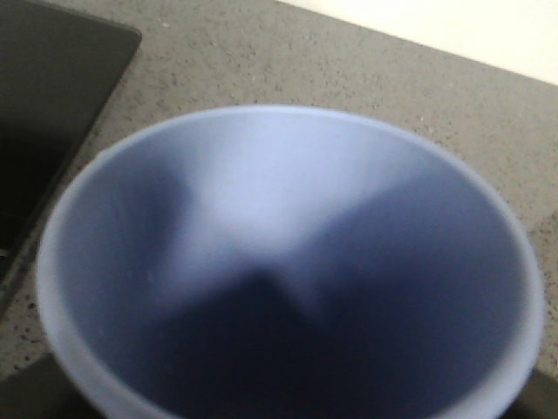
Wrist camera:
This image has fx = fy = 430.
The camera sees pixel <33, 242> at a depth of 19 centimeters.
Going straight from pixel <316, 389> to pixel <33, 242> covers 14 centimeters.
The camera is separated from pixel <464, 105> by 34 centimeters.
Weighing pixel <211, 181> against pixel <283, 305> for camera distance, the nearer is pixel <211, 181>.
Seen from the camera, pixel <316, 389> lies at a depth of 13 centimeters.
